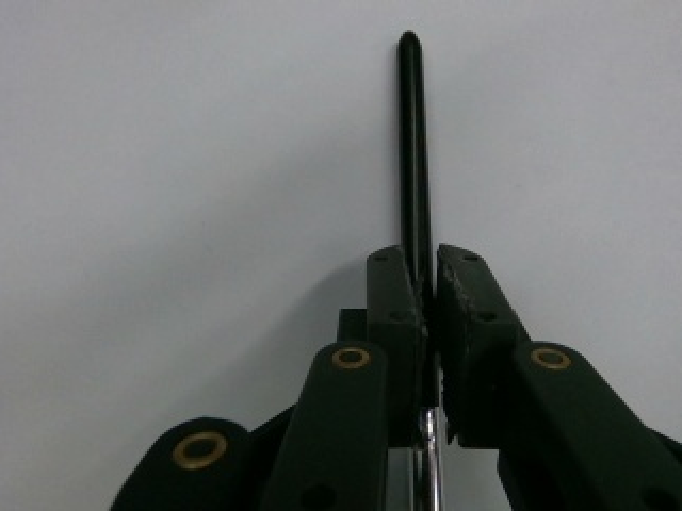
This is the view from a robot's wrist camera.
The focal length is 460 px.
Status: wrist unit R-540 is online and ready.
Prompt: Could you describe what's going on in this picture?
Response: A dark robotic gripper reaches in from the bottom of the view, with a slim rod between its two fingers. The rod has a black, rounded end and a shiny metallic part lower down. Behind it is a plain, pale grey-white surface with soft shadows.

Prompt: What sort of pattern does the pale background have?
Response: None, it's plain

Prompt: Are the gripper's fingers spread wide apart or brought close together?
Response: The fingers are brought close together around the slim rod.

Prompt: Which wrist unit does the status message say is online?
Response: The message says wrist unit R-540 is online.

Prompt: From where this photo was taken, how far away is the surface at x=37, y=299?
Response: 4.8 inches

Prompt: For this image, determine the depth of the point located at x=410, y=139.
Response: 4.8 inches

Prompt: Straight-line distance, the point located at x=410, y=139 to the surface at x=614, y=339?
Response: 2.8 inches

